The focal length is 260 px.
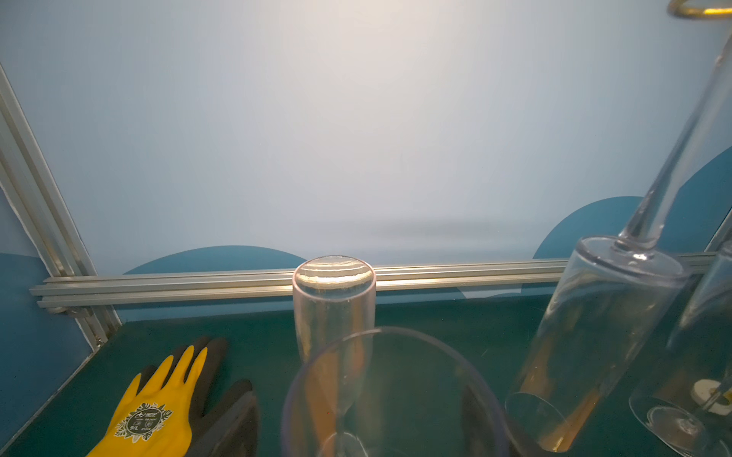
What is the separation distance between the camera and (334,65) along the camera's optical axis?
32.1 cm

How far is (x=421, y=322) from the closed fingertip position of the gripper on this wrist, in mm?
372

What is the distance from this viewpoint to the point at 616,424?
0.305 m

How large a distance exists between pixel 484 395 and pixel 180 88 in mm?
414

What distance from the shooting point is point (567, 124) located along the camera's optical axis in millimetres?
395

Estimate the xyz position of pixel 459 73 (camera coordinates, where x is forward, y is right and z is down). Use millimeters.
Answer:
(344, 133, -228)

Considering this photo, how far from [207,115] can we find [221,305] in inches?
10.38

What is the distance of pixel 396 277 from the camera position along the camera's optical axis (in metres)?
0.422

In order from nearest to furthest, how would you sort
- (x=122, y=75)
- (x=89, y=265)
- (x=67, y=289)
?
(x=122, y=75) → (x=67, y=289) → (x=89, y=265)

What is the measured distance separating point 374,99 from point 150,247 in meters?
0.383

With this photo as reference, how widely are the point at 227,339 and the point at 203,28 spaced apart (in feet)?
1.225

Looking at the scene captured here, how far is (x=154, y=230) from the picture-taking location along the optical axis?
37.6 centimetres

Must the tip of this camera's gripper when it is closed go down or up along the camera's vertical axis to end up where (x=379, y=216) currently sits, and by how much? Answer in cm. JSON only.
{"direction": "up", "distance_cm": 10.9}

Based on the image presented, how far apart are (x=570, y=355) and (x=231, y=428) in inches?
7.25

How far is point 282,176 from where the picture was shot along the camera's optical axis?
0.369 metres

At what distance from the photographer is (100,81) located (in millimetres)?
298

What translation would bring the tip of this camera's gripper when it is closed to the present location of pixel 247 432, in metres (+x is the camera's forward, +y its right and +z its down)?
(-0.013, -0.035, 0.001)

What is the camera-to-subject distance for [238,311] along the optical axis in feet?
1.423

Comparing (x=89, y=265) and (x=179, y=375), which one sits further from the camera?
(x=89, y=265)

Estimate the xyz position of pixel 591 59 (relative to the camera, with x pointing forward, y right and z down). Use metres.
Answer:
(0.360, 0.323, -0.257)

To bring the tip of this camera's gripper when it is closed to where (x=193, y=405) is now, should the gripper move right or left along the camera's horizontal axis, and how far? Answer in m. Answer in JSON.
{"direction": "left", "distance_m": 0.181}

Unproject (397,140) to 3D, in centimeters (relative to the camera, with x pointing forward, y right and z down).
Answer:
(36.9, 5.3, -15.4)

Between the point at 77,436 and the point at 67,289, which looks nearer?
the point at 77,436

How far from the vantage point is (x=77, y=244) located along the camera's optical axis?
36.7 cm

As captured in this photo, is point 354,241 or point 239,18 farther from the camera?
point 354,241

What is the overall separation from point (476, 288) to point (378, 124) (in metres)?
0.322

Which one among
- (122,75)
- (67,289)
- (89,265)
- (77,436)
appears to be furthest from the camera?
(89,265)
